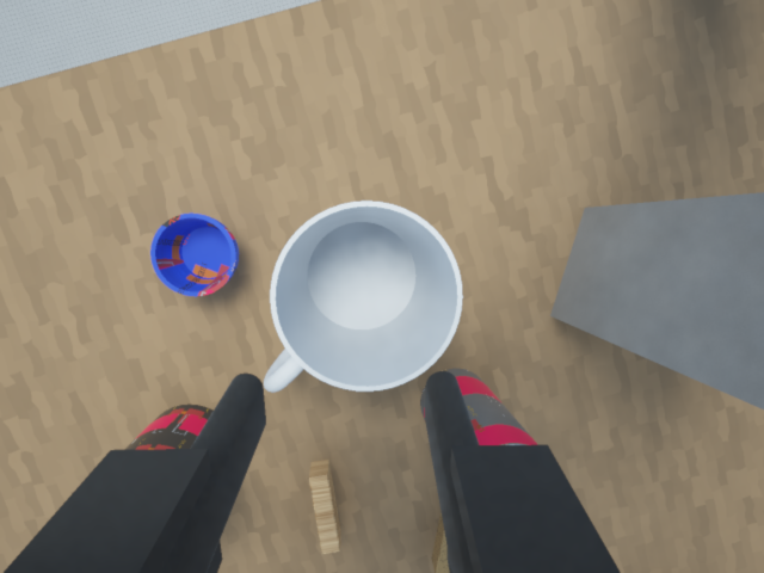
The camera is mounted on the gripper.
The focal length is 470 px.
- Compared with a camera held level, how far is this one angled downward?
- 82°
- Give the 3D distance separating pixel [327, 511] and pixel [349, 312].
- 5.7 inches
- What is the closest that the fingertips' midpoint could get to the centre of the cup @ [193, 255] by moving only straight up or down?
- 4.0 inches
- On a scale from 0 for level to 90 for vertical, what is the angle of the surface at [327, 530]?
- 0°
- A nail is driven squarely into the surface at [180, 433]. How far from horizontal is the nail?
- 0°
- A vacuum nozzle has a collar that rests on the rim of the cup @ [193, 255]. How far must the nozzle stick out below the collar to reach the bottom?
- 1.2 inches
